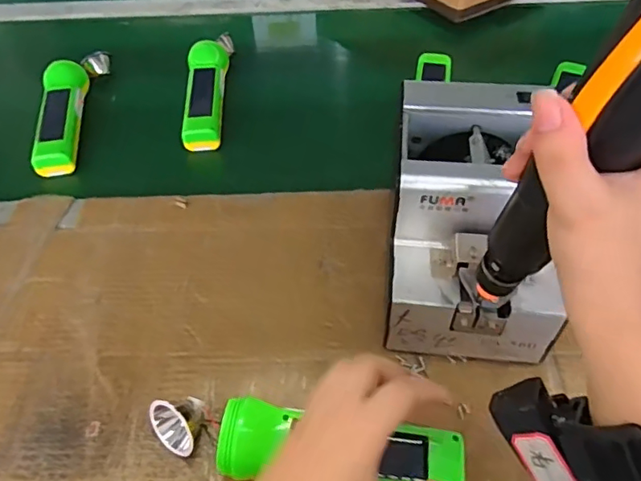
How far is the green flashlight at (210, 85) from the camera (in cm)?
66.1
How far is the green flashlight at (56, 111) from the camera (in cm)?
62.6
